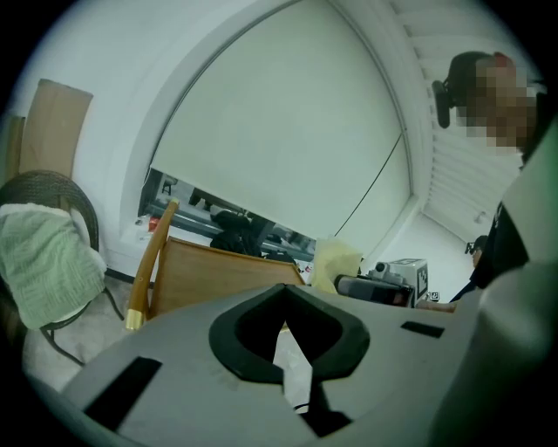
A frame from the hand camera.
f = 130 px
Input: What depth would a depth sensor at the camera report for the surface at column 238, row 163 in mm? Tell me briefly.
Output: 710 mm or so.
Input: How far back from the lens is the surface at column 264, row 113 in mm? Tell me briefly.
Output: About 619 mm from the camera.
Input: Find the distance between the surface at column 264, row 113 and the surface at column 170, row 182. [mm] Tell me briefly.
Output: About 1261 mm, straight-line.
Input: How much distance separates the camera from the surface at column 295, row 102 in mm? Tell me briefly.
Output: Looks like 643 mm.
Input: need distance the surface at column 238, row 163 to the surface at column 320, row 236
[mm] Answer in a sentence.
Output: The distance is about 1039 mm.
